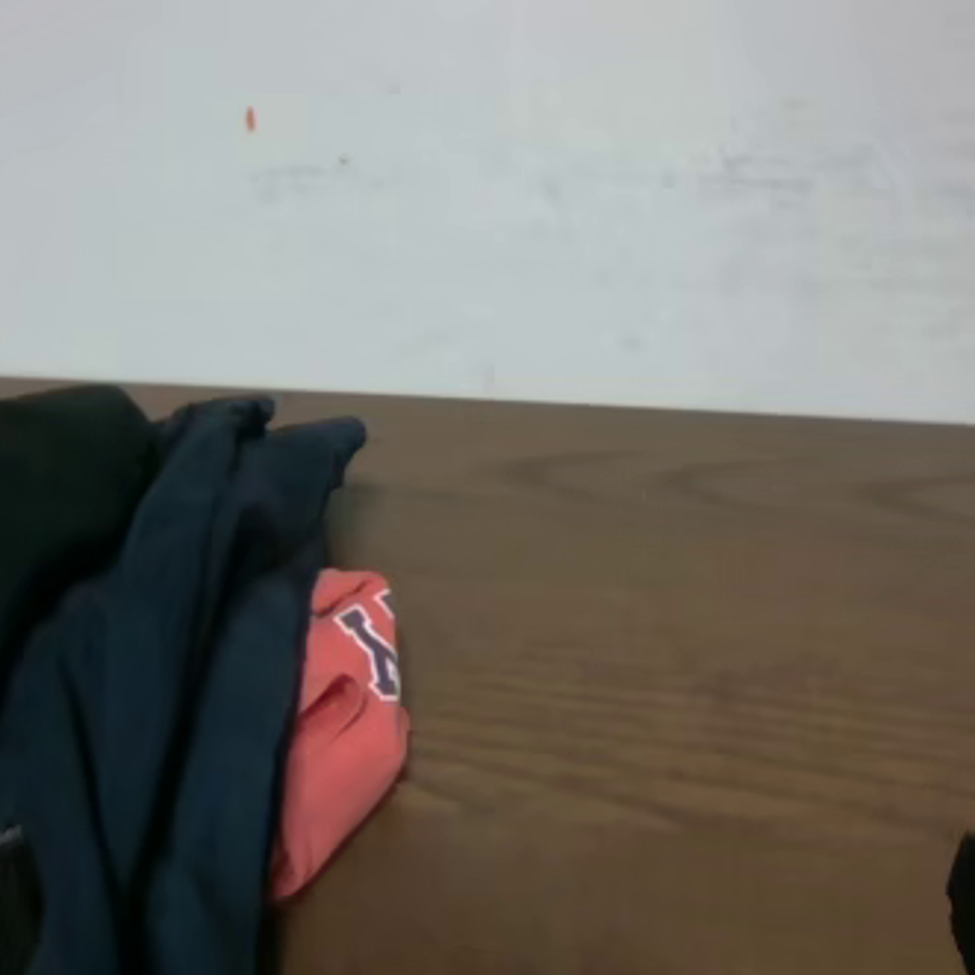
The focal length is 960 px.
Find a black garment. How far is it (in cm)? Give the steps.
Pixel: (131, 752)
Opposite edges: (7, 705), (279, 753)
Span in pixels = √((279 − 7)² + (753 − 705)²) = 276 px
Real span ≈ 7.1 cm
Distance = focal length × real span / span in pixels = 960 × 7.1 / 276 = 24.7 cm
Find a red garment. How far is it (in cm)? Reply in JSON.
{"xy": [354, 720], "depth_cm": 31.5}
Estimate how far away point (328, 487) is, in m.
0.398
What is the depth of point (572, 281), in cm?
58.4
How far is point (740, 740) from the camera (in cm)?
35.5
